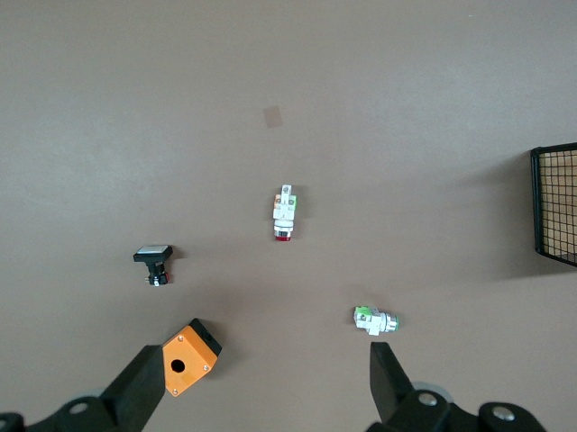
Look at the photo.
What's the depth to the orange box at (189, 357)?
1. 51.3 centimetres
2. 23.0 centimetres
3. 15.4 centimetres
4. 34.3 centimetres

1.

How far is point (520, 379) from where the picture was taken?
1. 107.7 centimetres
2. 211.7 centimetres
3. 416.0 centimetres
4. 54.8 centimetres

4.

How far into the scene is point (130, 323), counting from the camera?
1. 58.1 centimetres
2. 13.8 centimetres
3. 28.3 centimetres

1.

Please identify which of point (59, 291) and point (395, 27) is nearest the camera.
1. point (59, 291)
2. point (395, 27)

2.

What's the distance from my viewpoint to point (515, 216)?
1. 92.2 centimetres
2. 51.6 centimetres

2.

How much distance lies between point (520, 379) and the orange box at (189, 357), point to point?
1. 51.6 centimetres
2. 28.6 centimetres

1.

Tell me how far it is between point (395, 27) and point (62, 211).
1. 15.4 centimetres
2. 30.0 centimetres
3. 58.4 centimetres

3.

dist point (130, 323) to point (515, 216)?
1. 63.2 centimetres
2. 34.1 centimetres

1.

